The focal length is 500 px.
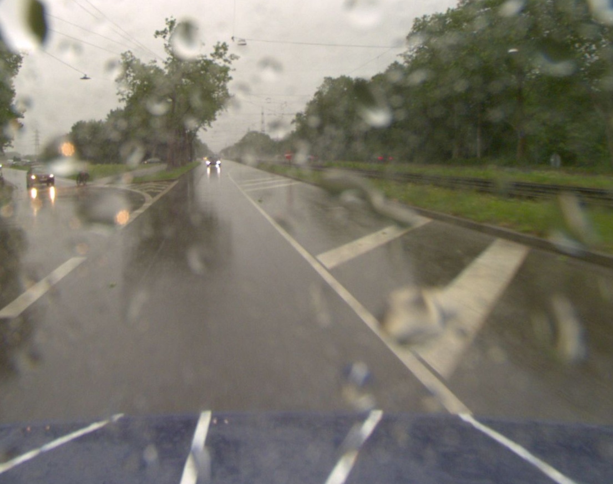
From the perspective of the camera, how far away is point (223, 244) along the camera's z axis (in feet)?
30.8

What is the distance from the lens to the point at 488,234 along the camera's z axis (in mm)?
9775

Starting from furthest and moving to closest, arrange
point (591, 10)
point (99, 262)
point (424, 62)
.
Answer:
point (424, 62), point (591, 10), point (99, 262)

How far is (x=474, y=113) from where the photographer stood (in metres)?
58.9

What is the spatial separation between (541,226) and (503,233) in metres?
0.77

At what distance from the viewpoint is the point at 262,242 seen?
9498 millimetres

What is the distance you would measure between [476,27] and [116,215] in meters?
44.4

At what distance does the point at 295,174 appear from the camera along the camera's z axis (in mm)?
30283

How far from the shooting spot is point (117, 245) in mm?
9278

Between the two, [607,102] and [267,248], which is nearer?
[267,248]

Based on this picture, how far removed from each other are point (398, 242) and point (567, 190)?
14.1 meters

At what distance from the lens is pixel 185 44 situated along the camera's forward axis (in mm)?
35630

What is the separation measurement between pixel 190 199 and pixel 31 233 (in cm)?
844

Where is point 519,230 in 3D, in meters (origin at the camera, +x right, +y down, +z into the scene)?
(3.43, -0.27, 9.52)

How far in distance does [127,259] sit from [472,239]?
616 cm

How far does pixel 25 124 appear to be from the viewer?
44741 millimetres

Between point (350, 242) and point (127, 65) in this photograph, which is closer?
point (350, 242)

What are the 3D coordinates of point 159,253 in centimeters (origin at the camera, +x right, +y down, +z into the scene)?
(-261, 22, 856)

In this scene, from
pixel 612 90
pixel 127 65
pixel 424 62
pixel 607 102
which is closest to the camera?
pixel 127 65

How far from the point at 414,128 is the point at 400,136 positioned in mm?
8436

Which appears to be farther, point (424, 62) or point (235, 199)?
point (424, 62)

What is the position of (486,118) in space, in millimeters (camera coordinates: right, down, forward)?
(18573, -13585, 57984)

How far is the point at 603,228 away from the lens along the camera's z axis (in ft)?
28.8
